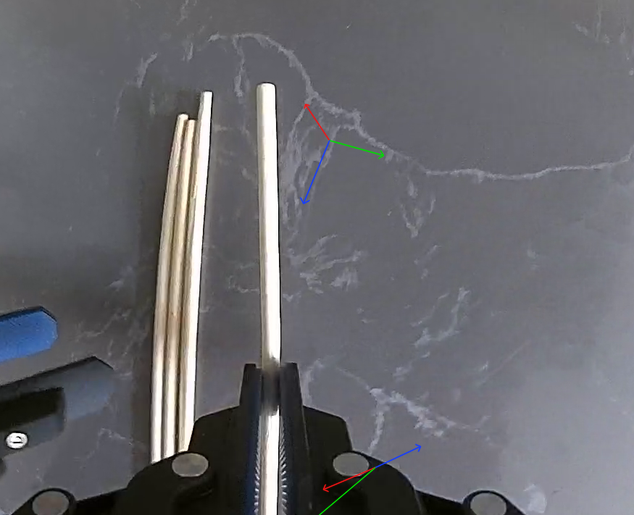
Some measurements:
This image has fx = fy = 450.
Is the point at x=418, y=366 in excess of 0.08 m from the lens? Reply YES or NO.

YES

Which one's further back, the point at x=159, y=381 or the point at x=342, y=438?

the point at x=159, y=381

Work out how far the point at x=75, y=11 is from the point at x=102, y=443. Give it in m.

about 0.195 m

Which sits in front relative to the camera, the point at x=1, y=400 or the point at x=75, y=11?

the point at x=1, y=400

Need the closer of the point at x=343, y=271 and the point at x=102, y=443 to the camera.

the point at x=343, y=271

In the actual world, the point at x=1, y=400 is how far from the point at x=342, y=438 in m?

about 0.089 m

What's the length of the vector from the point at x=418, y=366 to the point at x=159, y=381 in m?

about 0.089 m

